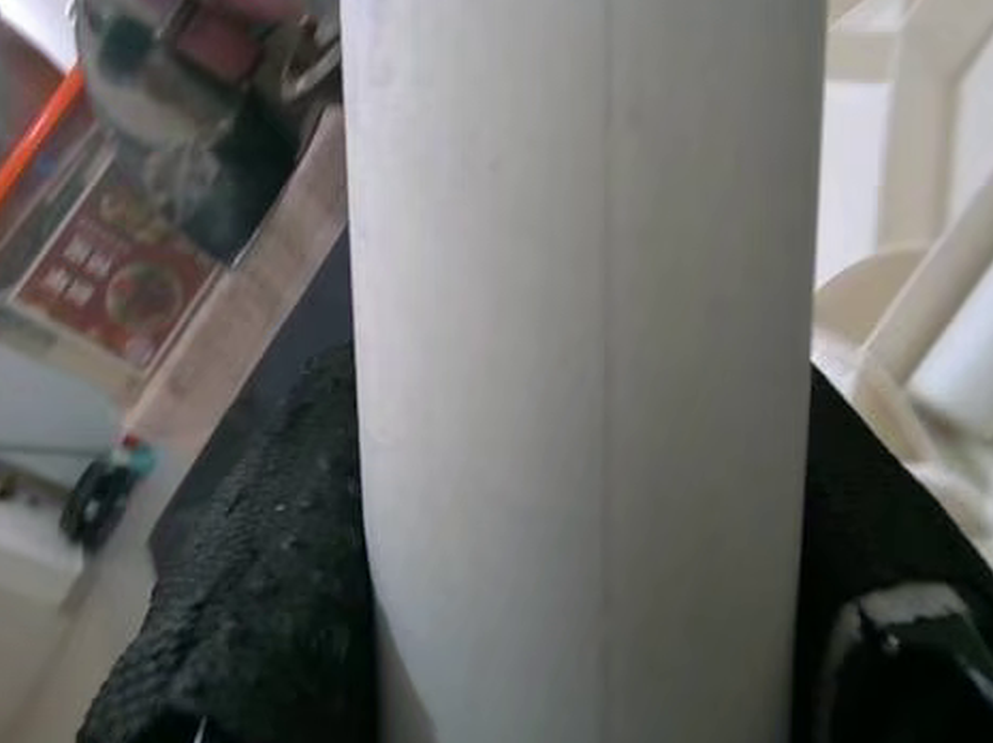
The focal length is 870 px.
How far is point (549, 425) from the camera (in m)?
0.055
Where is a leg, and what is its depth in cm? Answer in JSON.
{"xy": [577, 310], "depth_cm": 5.5}
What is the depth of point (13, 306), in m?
1.001
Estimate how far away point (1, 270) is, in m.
0.987
